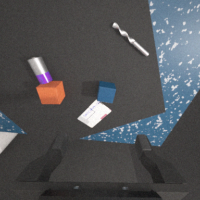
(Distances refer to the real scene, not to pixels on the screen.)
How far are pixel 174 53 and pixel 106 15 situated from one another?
0.499ft

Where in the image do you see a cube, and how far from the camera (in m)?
[106,92], 0.217 m

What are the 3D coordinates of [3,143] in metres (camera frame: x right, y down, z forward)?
(-0.324, 0.147, 0.360)

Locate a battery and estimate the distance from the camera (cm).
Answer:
(40, 69), 20.7 cm

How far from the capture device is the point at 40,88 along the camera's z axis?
8.31 inches

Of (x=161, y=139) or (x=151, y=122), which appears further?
(x=161, y=139)

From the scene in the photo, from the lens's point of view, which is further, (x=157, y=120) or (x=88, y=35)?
(x=157, y=120)

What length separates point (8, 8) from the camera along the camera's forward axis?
17.9 centimetres

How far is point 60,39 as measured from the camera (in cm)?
20.1

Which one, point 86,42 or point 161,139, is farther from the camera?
point 161,139

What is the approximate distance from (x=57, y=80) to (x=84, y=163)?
50.0 cm

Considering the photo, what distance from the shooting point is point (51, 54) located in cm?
21.5

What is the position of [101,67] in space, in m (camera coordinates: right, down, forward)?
(0.003, -0.070, 0.226)

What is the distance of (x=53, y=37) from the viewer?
19.9 centimetres

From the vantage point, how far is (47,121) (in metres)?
0.31

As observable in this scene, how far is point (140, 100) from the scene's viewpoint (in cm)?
26.7

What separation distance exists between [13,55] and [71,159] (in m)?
0.54

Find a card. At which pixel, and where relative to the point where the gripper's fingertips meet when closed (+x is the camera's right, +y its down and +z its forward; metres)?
[94,113], offset (-0.017, -0.008, 0.166)

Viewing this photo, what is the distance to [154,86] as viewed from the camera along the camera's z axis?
0.25 meters

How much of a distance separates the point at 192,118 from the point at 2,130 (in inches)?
68.91
